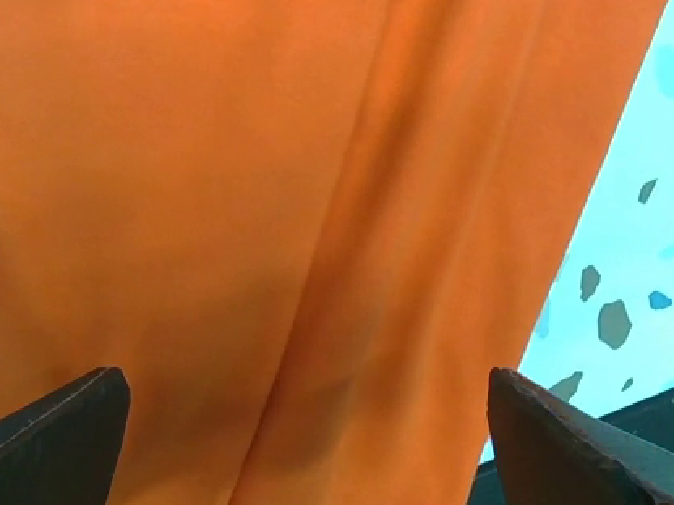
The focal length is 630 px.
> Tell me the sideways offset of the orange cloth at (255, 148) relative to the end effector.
Left: 0.5 in.
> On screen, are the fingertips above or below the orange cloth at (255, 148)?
Below.
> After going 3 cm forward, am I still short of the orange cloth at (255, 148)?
Yes.
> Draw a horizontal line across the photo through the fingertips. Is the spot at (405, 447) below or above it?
Below.
